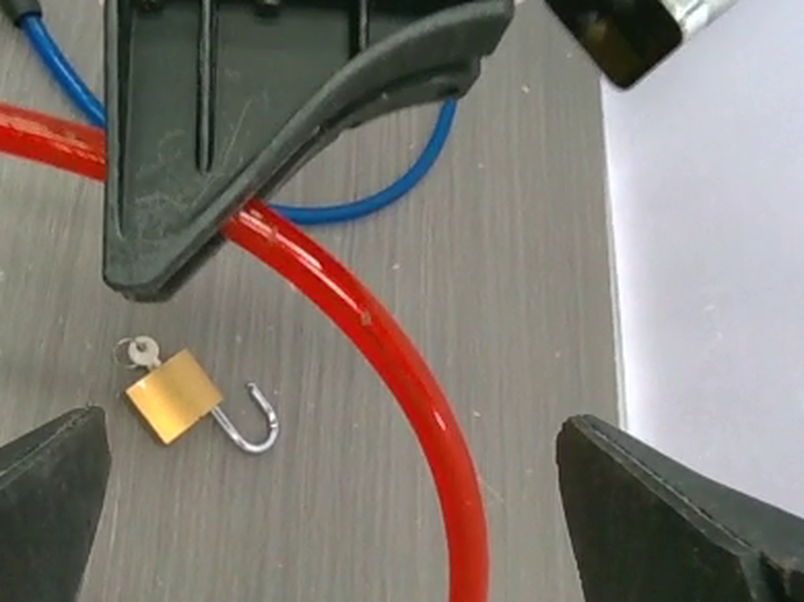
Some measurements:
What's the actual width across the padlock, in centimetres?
~4.4cm
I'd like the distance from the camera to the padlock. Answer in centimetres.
~47.3cm
